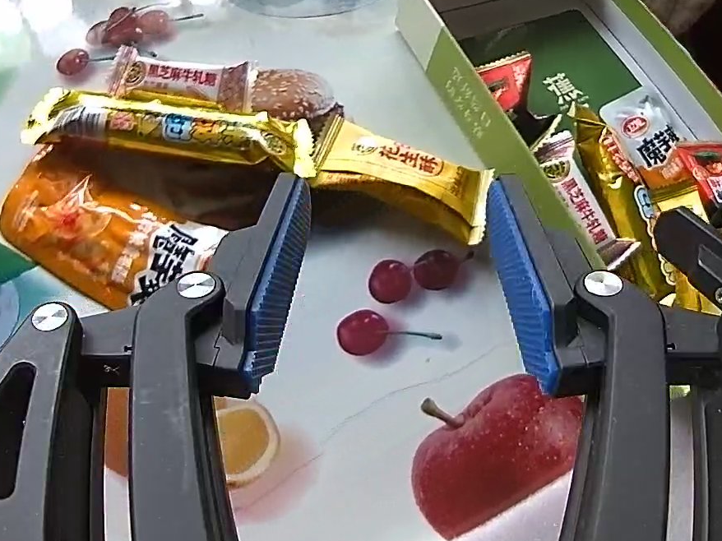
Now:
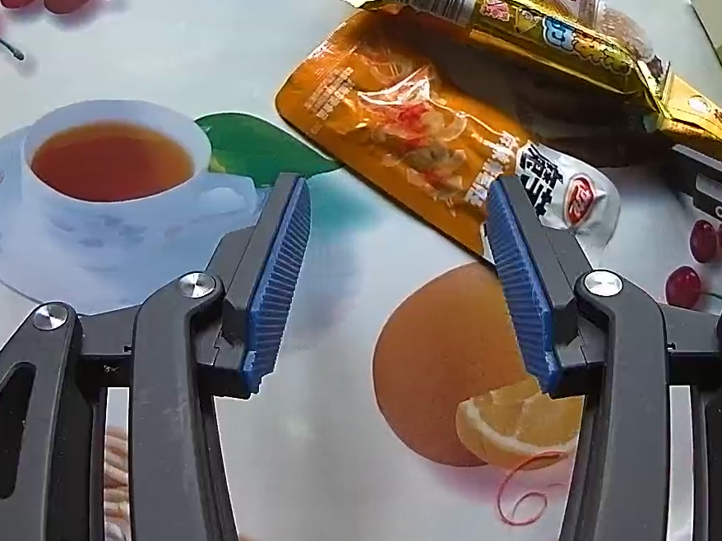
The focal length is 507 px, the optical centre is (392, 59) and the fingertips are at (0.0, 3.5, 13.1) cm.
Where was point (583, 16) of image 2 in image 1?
[224, 96]
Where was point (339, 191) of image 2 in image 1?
[37, 283]
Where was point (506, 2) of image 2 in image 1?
[131, 112]
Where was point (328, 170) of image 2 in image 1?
[29, 268]
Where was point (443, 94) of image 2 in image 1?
[101, 196]
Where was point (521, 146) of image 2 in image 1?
[157, 229]
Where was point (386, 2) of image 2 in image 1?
[49, 135]
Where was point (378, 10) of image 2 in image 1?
[48, 142]
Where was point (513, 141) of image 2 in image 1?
[150, 226]
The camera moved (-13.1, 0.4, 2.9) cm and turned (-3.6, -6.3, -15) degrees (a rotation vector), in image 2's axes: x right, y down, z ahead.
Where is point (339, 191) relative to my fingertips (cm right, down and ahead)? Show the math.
Same point in image 1: (37, 283)
Lens distortion: too large to triangulate
Depth ≈ 14.8 cm
Right of the camera ≈ -1.6 cm
Down from the camera ≈ 4.0 cm
Offset = (right, down, depth) − fingertips = (-1.6, 4.0, 14.8) − (0.0, 3.5, 13.1) = (-1.6, 0.5, 1.7) cm
Between the fingers? no
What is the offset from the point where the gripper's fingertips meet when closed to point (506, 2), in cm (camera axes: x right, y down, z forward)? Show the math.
Same point in image 1: (131, 112)
Lens distortion: too large to triangulate
Depth ≈ 17.9 cm
Right of the camera = (x − centre x) × depth ÷ focal length = (506 − 392) × 17.9 ÷ 507 = 4.0 cm
Down from the camera = (y − centre y) × depth ÷ focal length = (2 − 59) × 17.9 ÷ 507 = -2.0 cm
Offset = (right, down, depth) − fingertips = (4.0, -2.0, 17.9) − (0.0, 3.5, 13.1) = (4.0, -5.5, 4.8) cm
Between the fingers? no
